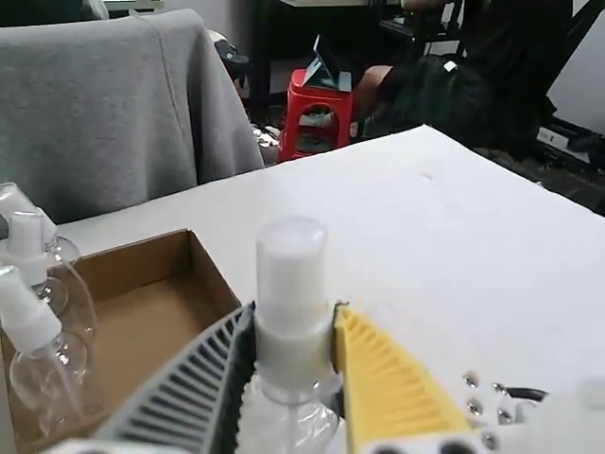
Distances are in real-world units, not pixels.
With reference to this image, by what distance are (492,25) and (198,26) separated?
1.32 metres

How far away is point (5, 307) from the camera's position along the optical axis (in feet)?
0.70

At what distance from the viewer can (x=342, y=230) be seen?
49.9 cm

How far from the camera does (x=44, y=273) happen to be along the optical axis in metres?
0.27

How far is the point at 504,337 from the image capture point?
1.305ft

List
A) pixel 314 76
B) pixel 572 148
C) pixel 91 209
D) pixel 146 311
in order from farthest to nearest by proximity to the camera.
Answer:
pixel 572 148 > pixel 314 76 > pixel 91 209 > pixel 146 311

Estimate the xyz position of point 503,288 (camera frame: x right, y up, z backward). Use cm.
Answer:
(20.8, -6.3, -44.7)

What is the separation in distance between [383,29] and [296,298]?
2.03m

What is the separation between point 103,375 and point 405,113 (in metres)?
1.53

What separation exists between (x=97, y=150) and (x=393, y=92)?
1.43 metres

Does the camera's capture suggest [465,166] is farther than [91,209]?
Yes

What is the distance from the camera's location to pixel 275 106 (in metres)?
2.13

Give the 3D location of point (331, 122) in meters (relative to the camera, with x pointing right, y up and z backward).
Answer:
(0.114, 0.437, -1.769)

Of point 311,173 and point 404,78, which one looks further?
point 404,78

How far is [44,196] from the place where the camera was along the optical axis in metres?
0.46

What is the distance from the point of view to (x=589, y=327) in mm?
414

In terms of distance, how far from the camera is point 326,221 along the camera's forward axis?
50.9 cm
